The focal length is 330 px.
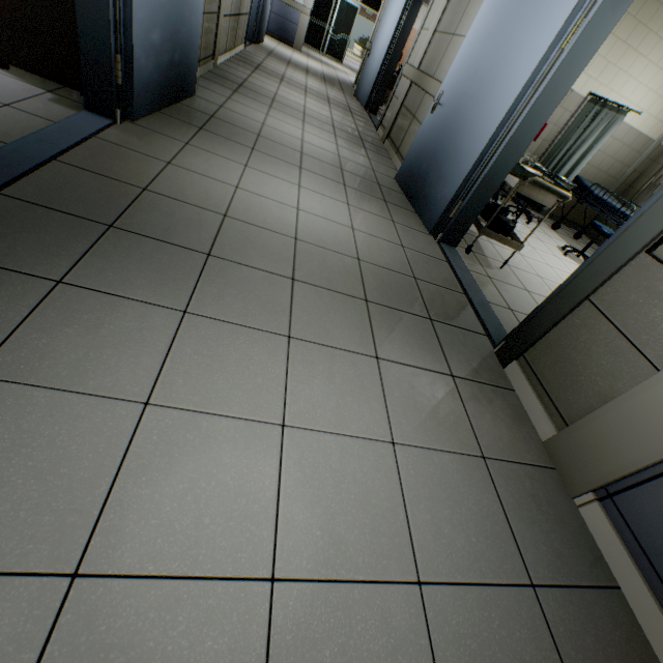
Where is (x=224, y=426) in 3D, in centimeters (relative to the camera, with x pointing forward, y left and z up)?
(123, 40, -35)

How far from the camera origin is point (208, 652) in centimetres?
82

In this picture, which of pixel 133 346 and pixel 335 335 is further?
pixel 335 335

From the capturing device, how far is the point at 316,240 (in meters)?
2.49

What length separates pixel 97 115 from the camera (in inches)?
98.8

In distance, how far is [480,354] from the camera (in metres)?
2.25

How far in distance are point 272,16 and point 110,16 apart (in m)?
12.3

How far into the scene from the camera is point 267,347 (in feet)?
5.17

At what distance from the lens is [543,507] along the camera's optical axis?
153 centimetres

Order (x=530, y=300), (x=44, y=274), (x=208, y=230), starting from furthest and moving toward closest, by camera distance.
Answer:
1. (x=530, y=300)
2. (x=208, y=230)
3. (x=44, y=274)

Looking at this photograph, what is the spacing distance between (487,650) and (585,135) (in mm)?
7076

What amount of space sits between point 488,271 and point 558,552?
2634 millimetres

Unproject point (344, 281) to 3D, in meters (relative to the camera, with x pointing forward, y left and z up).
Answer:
(2.25, -0.09, 0.34)

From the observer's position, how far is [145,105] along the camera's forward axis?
2.75 m

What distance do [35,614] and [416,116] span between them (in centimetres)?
586

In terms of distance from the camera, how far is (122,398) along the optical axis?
45.7 inches

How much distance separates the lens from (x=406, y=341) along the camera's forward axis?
204cm

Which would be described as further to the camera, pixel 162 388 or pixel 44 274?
pixel 44 274

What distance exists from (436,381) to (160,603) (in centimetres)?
151

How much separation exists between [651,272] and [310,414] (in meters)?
1.73

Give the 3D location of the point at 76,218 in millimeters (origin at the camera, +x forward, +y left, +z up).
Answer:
(1697, 1307, 581)

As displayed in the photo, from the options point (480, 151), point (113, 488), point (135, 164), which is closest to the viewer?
point (113, 488)

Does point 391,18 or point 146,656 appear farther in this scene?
point 391,18
